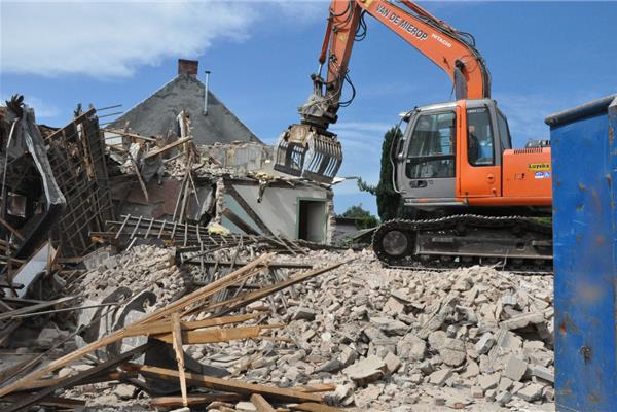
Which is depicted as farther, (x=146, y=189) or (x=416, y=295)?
(x=146, y=189)

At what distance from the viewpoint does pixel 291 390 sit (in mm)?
4473

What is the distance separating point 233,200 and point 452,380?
1313 cm

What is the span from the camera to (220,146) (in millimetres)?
23000

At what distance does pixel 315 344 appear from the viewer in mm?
6043

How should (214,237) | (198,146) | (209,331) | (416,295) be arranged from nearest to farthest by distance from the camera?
(209,331), (416,295), (214,237), (198,146)

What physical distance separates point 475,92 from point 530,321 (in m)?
4.89

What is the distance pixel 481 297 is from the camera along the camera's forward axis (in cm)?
671

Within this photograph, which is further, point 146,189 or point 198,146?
point 198,146

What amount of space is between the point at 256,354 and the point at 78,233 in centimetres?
974

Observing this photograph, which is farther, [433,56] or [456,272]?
[433,56]

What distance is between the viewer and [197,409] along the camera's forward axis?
4312 mm

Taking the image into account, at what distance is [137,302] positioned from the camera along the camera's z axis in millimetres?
5887

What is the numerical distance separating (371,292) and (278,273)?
1.60 meters

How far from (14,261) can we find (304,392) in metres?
6.10

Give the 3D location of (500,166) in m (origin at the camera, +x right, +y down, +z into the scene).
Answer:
(2.94, -0.61, 8.51)

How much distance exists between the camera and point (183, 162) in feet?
62.0

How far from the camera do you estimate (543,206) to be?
865 centimetres

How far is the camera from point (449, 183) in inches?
346

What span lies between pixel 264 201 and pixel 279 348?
12402mm

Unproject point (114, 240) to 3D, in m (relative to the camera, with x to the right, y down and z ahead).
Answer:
(-4.08, 0.72, 11.66)

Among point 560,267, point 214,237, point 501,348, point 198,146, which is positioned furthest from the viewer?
point 198,146

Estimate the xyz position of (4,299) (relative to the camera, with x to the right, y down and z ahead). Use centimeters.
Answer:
(-379, 116, 691)
